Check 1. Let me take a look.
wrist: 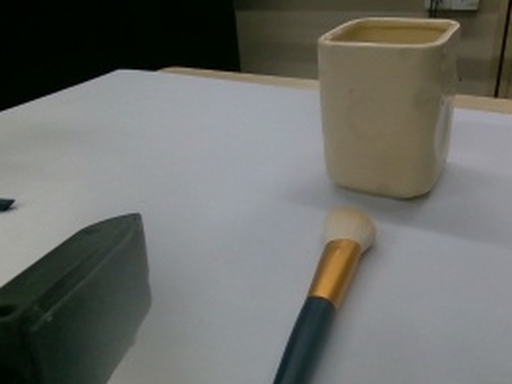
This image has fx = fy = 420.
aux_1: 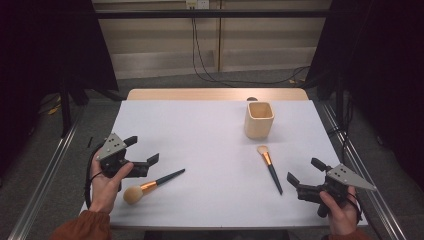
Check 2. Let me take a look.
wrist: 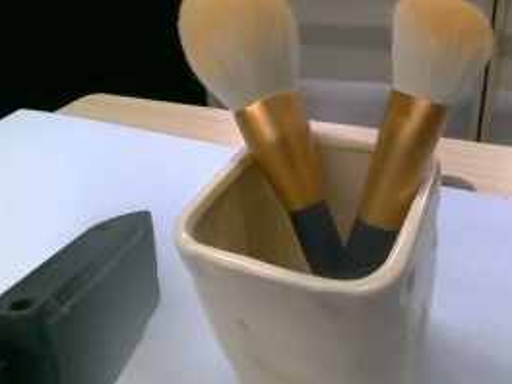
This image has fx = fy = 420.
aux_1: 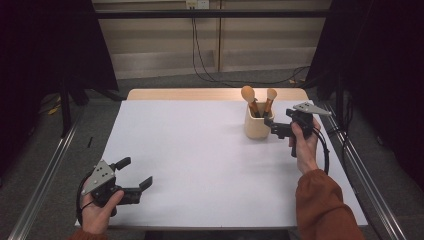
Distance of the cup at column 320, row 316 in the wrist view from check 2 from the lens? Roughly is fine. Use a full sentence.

The camera sees the cup at column 320, row 316 in the wrist view from check 2 at a depth of 12 centimetres.

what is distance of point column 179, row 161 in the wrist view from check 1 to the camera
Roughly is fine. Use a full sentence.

The photo places point column 179, row 161 in the wrist view from check 1 at a depth of 40 centimetres.

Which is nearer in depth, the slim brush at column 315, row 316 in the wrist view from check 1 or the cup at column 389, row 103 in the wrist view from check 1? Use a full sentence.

Depth-wise, of the slim brush at column 315, row 316 in the wrist view from check 1 and the cup at column 389, row 103 in the wrist view from check 1, the nearer is the slim brush.

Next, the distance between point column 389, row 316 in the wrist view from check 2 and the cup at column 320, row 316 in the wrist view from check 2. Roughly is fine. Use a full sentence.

In the real scene, point column 389, row 316 in the wrist view from check 2 and the cup at column 320, row 316 in the wrist view from check 2 are separated by 2 centimetres, point to point.

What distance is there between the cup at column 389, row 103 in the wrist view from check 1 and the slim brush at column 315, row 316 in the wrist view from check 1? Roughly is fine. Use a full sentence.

The estimated distance from the slim brush at column 315, row 316 in the wrist view from check 1 to the cup at column 389, row 103 in the wrist view from check 1 is 14 centimetres.

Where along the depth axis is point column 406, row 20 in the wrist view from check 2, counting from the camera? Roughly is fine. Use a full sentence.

Along the camera's viewing axis, point column 406, row 20 in the wrist view from check 2 is 13 centimetres out.

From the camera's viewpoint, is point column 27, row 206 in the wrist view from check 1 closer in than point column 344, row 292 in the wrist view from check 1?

No

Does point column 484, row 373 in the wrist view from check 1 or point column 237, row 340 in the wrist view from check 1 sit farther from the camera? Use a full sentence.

Looking at point column 484, row 373 in the wrist view from check 1 and point column 237, row 340 in the wrist view from check 1, the one further back is point column 237, row 340 in the wrist view from check 1.

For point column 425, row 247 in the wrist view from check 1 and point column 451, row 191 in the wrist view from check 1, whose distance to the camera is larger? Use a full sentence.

Out of point column 425, row 247 in the wrist view from check 1 and point column 451, row 191 in the wrist view from check 1, the one further from the camera is point column 451, row 191 in the wrist view from check 1.

